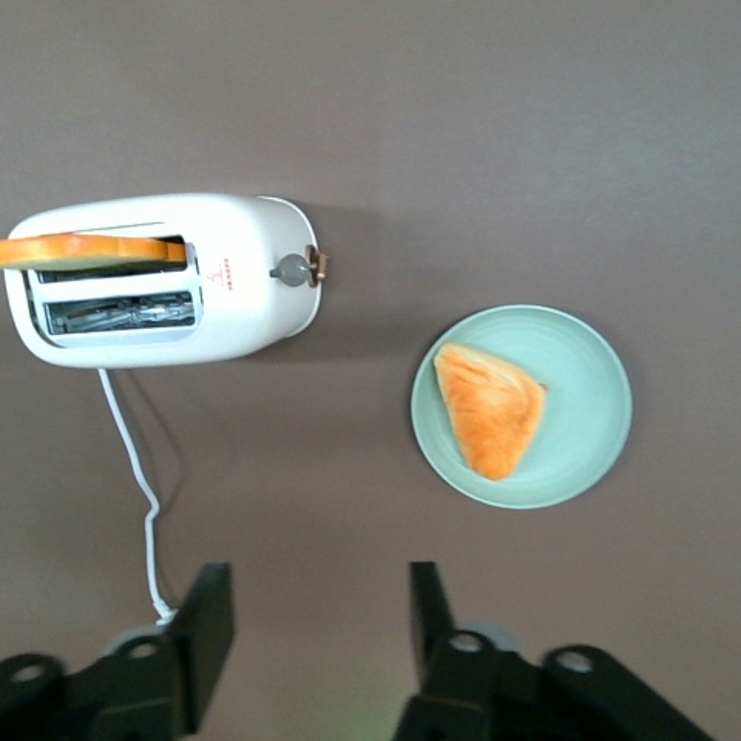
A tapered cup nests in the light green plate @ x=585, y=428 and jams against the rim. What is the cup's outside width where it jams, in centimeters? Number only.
18.3
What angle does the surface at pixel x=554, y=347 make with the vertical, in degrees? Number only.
87
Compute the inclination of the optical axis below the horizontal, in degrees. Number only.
74
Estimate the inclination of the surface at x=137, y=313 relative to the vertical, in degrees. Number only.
87
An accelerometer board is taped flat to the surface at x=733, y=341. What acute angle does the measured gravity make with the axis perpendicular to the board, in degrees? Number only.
0
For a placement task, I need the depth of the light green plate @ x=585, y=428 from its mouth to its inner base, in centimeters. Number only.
1.1
